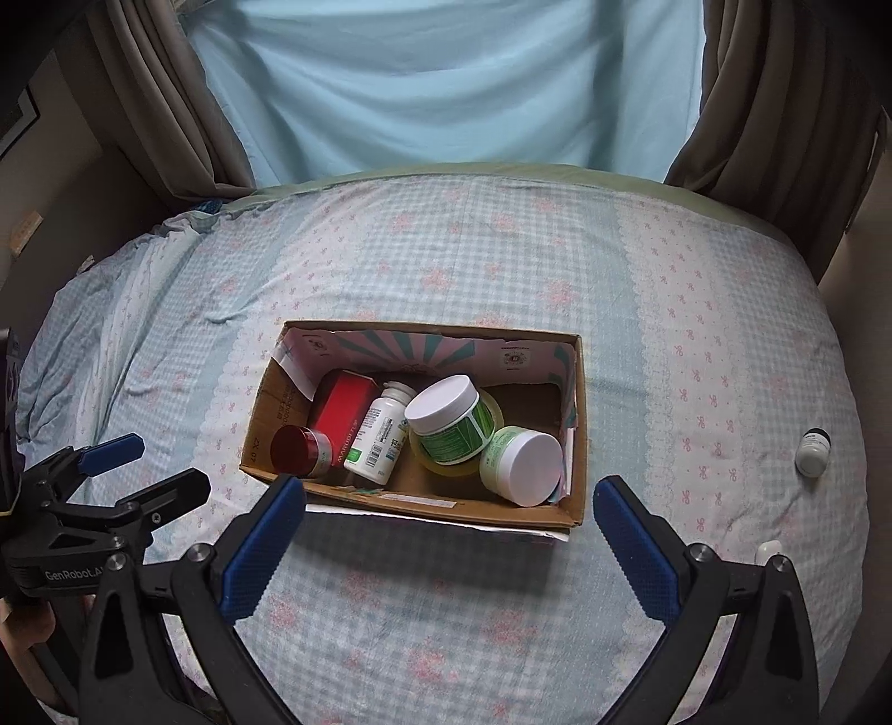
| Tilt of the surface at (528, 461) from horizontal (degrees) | 42 degrees |
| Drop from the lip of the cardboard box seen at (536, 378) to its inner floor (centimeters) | 9.3 centimetres |
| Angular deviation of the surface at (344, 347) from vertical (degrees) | 4 degrees |
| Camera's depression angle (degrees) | 61 degrees |
